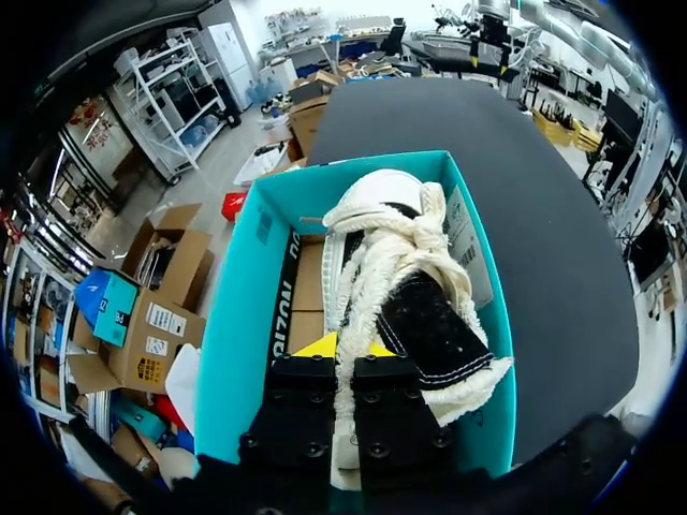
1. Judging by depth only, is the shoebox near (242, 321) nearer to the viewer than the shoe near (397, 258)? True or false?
false
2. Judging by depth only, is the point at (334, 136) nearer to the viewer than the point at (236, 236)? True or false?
false
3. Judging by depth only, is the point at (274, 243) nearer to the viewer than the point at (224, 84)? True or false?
true
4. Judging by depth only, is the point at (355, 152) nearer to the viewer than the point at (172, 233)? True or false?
true
